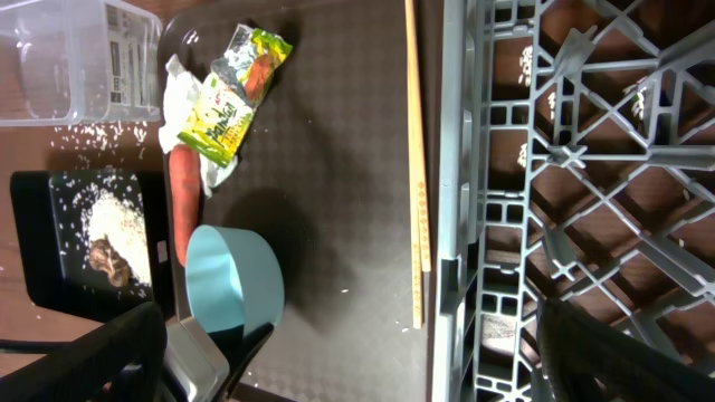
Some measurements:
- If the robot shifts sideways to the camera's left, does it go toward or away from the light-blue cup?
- Toward.
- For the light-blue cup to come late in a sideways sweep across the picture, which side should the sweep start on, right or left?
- Right.
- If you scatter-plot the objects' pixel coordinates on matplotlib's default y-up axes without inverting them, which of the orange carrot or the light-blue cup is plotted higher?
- The light-blue cup.
